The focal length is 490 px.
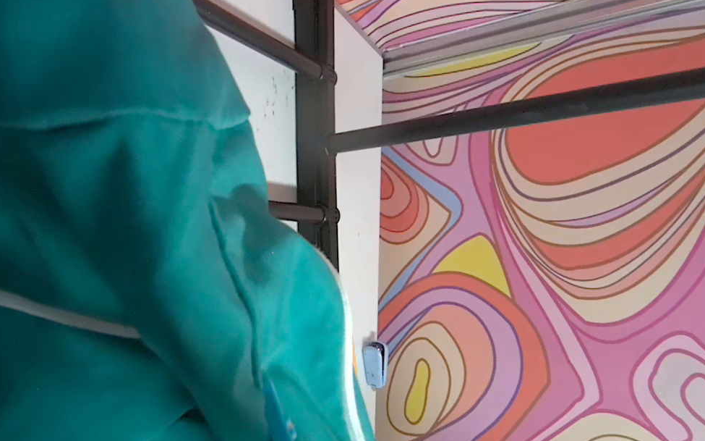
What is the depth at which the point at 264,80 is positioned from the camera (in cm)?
53.3

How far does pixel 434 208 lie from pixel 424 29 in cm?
27.1

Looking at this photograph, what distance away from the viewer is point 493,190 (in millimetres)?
805

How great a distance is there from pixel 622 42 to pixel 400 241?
1.316 ft

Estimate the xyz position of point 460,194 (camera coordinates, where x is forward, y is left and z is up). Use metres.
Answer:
(0.826, -0.161, 0.038)

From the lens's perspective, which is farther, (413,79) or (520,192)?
(413,79)

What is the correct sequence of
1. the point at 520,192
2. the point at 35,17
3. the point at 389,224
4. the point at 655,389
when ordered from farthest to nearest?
1. the point at 389,224
2. the point at 520,192
3. the point at 655,389
4. the point at 35,17

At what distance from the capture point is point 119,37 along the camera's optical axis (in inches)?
2.86

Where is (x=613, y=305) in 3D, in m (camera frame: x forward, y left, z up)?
(0.710, -0.327, -0.105)

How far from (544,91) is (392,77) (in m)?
0.245

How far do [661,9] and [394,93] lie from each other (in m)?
0.370

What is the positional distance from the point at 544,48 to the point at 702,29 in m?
0.178

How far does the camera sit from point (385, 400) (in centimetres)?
81.7

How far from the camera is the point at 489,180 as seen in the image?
0.811m

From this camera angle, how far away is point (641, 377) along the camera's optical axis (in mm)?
684

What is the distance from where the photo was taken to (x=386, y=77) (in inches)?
35.97

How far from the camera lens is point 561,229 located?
755mm

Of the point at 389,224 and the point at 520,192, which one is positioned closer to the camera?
the point at 520,192

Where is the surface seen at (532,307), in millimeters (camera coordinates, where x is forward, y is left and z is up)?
(751, -244, -116)

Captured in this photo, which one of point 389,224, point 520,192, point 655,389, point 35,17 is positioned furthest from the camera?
point 389,224

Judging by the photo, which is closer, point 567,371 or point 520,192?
point 567,371

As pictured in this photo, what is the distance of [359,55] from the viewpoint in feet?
2.496

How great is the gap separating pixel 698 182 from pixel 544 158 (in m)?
0.172
